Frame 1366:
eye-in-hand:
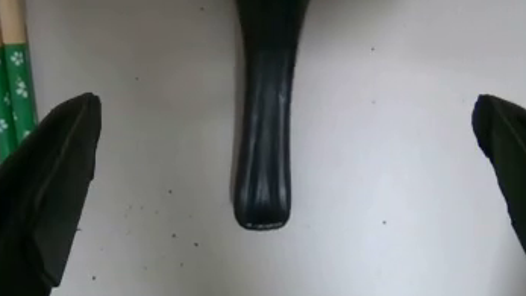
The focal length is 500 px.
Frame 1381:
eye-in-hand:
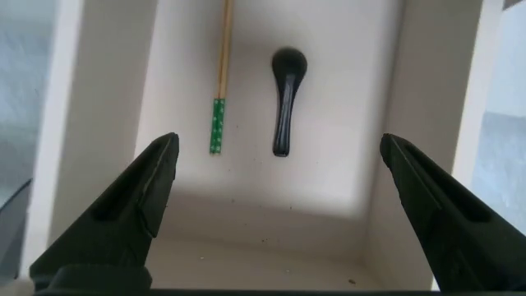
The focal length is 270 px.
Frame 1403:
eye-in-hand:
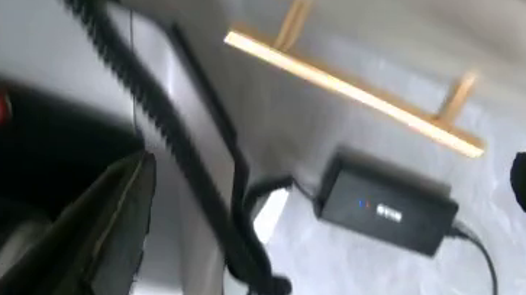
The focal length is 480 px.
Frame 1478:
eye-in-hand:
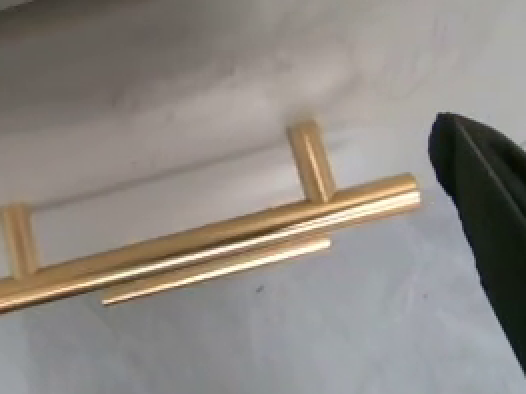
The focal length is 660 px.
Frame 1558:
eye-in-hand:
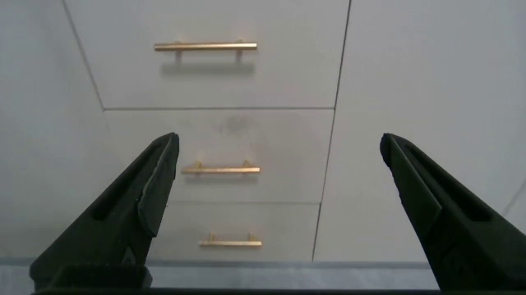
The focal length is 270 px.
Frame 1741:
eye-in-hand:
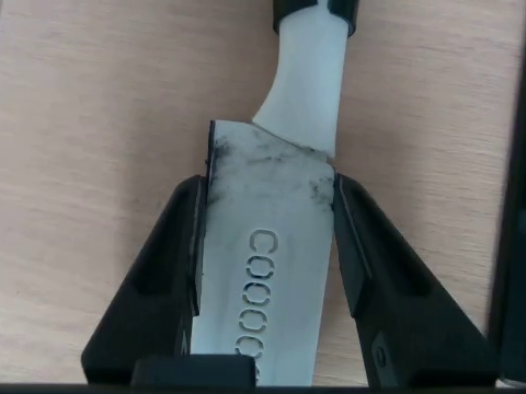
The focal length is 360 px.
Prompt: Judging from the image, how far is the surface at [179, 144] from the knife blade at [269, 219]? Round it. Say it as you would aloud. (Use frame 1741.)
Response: five centimetres

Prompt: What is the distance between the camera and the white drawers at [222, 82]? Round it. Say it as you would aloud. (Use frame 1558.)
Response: forty-four centimetres

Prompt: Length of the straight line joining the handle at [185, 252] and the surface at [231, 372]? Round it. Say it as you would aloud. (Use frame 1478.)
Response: forty-six centimetres

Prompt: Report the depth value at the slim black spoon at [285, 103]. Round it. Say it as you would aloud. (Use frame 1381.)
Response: thirty-four centimetres

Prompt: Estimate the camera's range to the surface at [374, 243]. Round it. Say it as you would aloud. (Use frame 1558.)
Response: seventy centimetres

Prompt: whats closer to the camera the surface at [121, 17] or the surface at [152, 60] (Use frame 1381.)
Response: the surface at [121, 17]

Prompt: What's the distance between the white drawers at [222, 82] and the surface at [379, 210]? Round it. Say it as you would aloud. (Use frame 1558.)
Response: forty-six centimetres

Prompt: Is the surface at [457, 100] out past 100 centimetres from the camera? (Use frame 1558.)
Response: no

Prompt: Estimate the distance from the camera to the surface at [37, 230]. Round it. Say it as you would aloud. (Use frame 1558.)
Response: seventy centimetres

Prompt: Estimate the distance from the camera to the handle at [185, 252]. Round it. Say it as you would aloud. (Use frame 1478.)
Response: twenty-two centimetres

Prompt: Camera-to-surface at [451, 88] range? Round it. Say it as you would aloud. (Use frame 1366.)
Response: nineteen centimetres

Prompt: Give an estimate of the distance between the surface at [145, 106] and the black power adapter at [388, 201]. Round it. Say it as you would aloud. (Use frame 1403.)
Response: forty-six centimetres

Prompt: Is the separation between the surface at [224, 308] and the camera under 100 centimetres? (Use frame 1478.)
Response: yes

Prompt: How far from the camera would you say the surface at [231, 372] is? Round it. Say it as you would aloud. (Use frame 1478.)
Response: sixty-six centimetres

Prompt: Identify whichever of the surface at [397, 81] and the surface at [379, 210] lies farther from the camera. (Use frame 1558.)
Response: the surface at [379, 210]

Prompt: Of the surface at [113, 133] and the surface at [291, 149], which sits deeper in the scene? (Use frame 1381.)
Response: the surface at [291, 149]

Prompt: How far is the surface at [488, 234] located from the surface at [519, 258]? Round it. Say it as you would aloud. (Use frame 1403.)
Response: eight centimetres

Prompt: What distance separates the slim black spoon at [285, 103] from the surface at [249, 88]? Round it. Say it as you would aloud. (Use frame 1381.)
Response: five centimetres

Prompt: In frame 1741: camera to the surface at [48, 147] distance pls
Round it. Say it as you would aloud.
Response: fourteen centimetres

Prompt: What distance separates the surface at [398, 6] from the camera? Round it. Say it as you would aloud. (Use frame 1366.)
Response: eighteen centimetres

